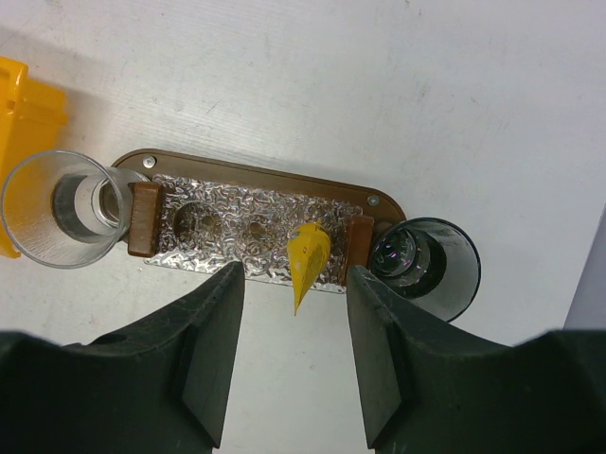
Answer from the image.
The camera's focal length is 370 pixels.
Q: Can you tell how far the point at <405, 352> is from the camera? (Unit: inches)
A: The point at <405, 352> appears at a camera distance of 2.7 in.
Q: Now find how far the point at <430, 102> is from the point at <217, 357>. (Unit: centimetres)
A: distance from the point at <217, 357> to the point at <430, 102> is roughly 36.7 cm
